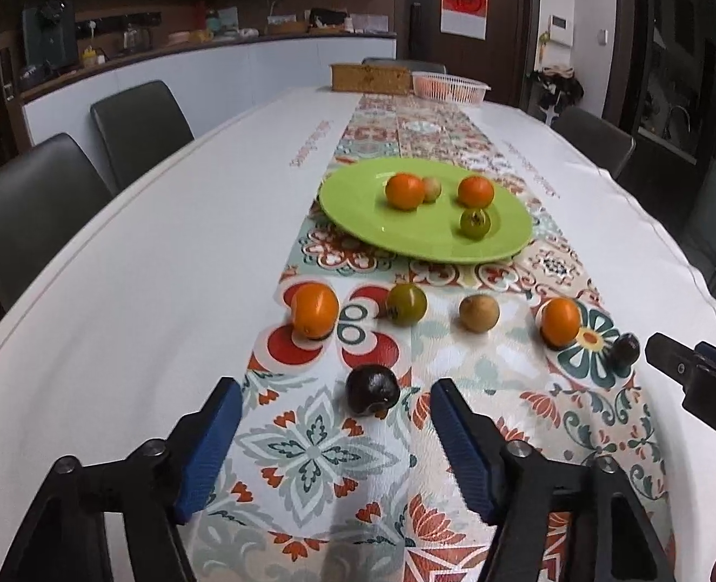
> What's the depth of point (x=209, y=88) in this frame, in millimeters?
about 1276 mm
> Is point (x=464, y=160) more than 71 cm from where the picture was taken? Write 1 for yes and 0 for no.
0
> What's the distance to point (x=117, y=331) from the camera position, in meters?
about 0.206 m
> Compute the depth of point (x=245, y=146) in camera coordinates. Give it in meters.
about 0.511 m
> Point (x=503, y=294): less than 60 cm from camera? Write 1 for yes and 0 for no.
1
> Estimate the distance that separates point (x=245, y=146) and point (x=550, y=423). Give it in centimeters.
about 56.9 cm
